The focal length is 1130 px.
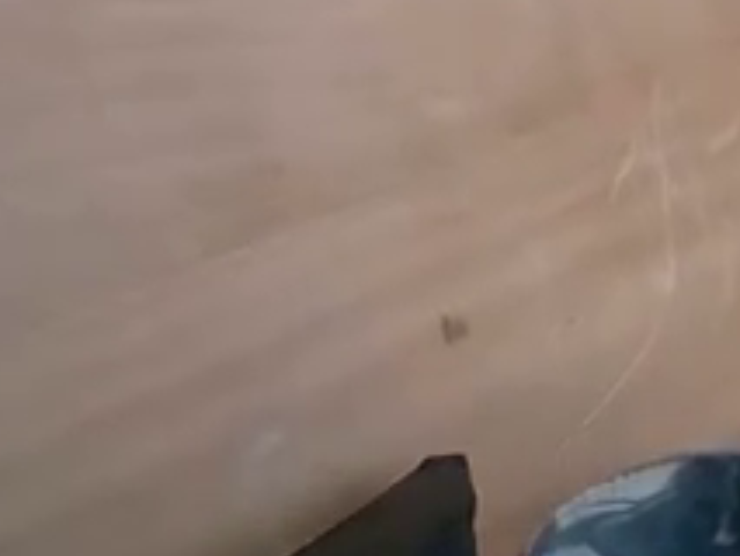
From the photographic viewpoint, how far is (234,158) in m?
0.107

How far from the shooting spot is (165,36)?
0.340 ft

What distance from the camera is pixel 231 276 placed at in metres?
0.106

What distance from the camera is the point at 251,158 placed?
10.7cm

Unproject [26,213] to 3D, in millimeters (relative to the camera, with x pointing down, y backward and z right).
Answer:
(-5, -97, -27)

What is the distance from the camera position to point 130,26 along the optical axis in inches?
4.03

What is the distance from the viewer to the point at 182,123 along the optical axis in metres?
0.104

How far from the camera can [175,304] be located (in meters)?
0.103

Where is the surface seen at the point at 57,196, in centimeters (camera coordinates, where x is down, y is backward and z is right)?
(-0.7, -9.8, -2.5)

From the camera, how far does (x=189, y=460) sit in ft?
0.335

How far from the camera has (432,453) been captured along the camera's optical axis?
0.116 m
